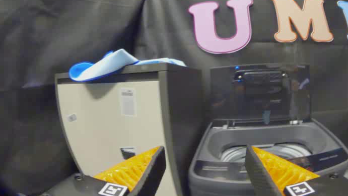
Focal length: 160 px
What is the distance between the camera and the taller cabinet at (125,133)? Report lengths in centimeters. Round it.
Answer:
32 centimeters or so.
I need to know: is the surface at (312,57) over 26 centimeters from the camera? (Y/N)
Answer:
Y
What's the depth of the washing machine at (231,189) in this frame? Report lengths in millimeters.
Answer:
About 246 millimeters from the camera.
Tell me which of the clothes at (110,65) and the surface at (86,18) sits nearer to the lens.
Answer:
The clothes at (110,65) is nearer.
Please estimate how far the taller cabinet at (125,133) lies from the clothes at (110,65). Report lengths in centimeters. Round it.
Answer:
roughly 15 centimeters
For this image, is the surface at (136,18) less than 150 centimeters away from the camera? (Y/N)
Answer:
Y
